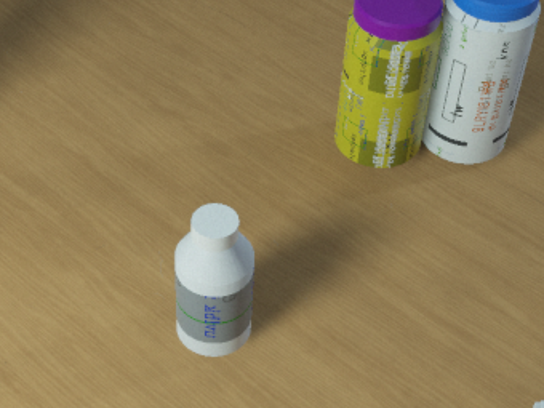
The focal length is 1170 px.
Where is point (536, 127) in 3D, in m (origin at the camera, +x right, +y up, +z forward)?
(0.212, 0.061, 0.969)

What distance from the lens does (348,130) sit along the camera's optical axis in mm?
909

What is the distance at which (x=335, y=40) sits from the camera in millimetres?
1036

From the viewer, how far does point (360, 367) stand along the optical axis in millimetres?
796

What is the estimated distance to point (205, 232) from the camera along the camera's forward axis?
0.73m

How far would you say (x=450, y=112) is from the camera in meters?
0.90

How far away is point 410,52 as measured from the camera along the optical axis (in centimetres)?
84.0

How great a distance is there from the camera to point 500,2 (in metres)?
0.83

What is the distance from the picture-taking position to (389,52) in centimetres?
83.9

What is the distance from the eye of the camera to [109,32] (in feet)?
3.39

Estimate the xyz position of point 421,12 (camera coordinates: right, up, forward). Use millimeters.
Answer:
(104, 134, 837)
